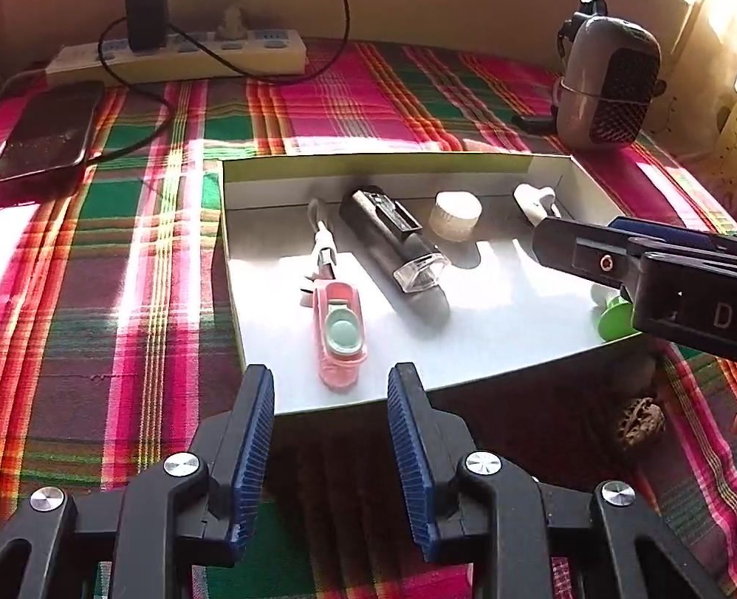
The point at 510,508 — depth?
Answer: I'd say 70mm.
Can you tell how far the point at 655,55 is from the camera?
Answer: I'd say 324mm.
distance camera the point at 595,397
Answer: It's about 206mm away.
